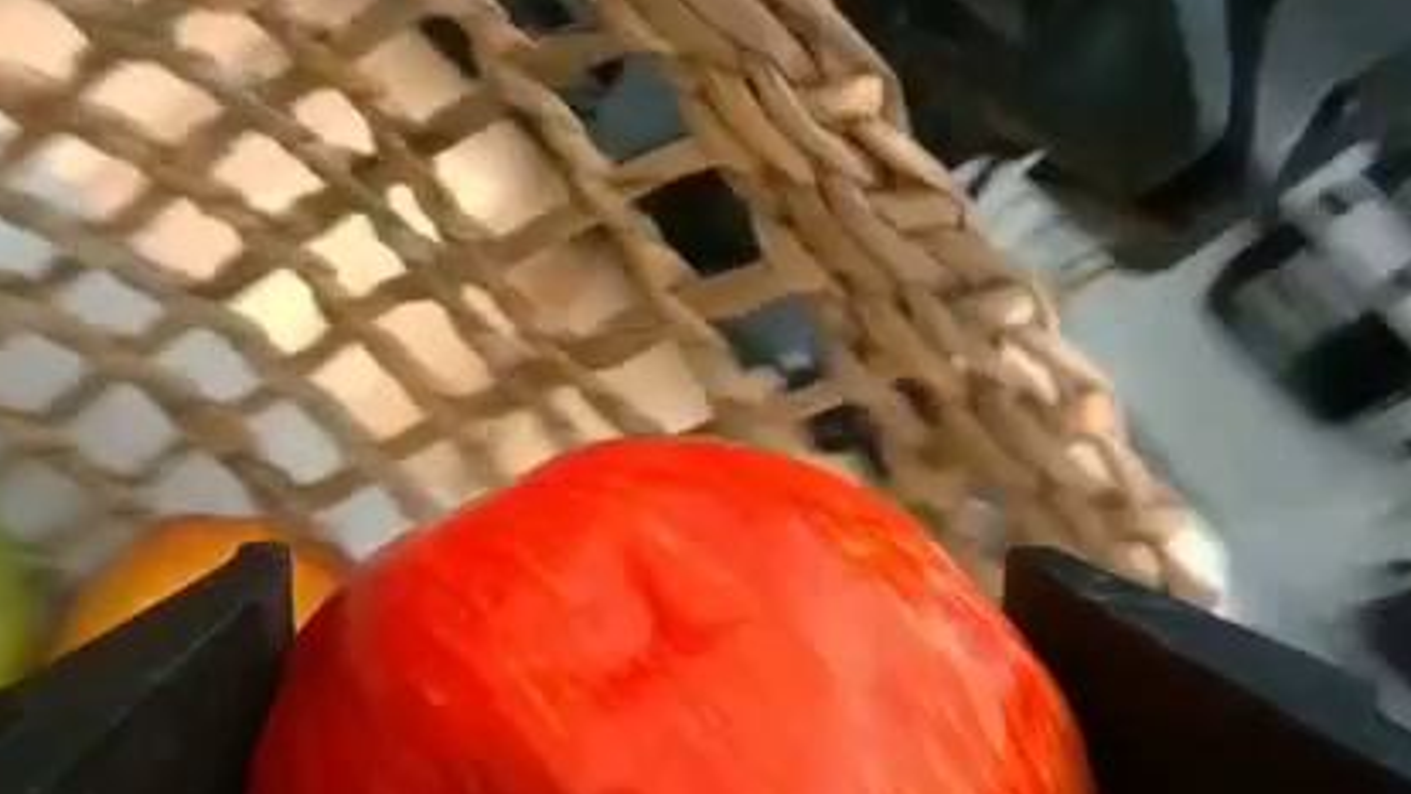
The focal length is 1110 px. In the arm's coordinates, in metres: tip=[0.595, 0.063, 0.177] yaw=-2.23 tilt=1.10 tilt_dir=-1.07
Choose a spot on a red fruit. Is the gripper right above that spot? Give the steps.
Red fruit: at (673, 734)
Going straight down, the gripper lands at: (668, 591)
Gap right in the image: about -0.017 m
Gap up in the image: about -0.022 m
Image right, in the arm's axes = (cos(yaw), sin(yaw)) = (cos(-2.23), sin(-2.23)) = (-0.612, -0.790)
Image up, in the arm's axes = (-sin(yaw), cos(yaw)) = (0.790, -0.612)
Move = gap right * image right + gap up * image up = -0.017 * (-0.612, -0.790) + (-0.022) * (0.790, -0.612) = (-0.007, 0.027) m
Goal = tip + move = (0.595, 0.063) + (-0.007, 0.027) = (0.588, 0.090) m
Length of the move = sqrt((-0.007)^2 + 0.027^2) = 0.028 m
Lined up (within 0.02 m)? 0.028 >= 0.02, so no
